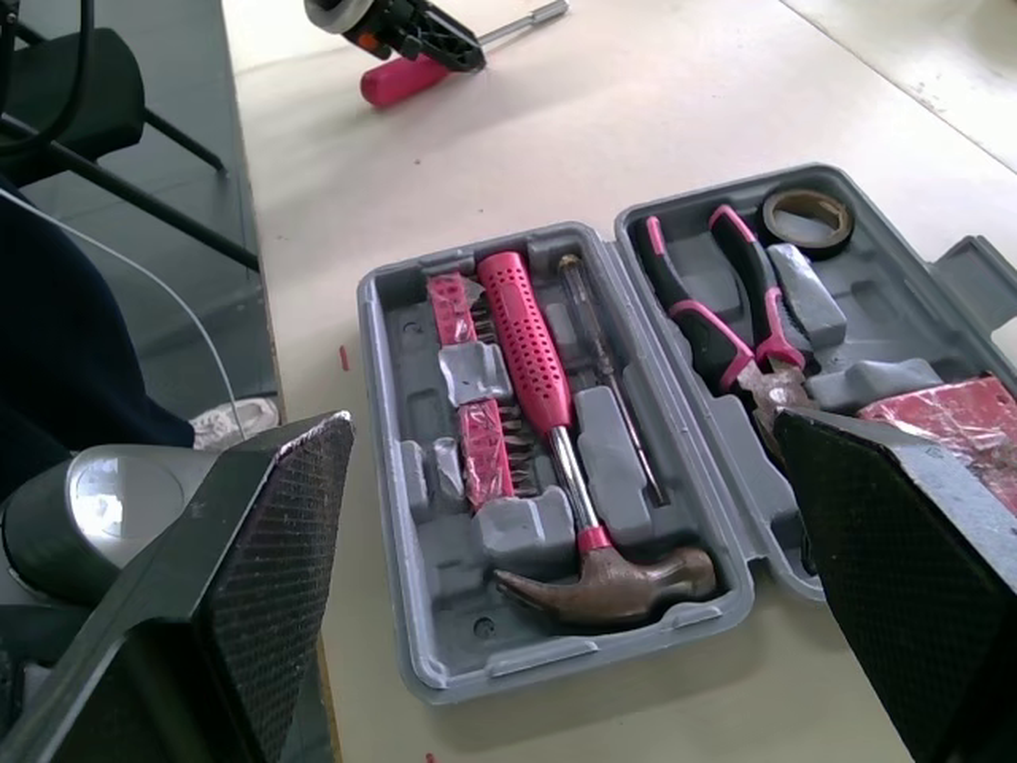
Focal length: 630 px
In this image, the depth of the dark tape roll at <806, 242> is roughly 29.7 centimeters.
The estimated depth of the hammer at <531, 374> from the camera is 26.1 centimeters.
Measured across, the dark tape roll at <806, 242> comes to 4.4 centimeters.
